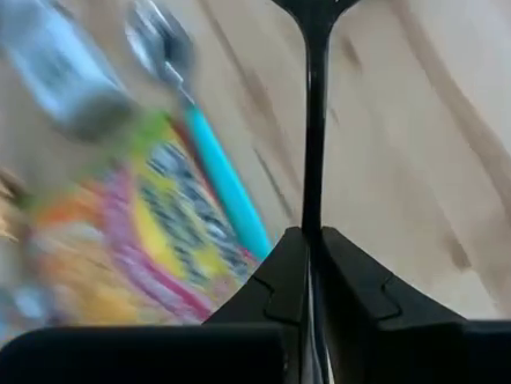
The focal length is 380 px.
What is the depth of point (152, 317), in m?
0.197
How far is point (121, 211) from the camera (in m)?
0.213
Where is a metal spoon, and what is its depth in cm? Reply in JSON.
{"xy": [160, 41], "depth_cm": 24.6}
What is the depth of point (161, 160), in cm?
22.4
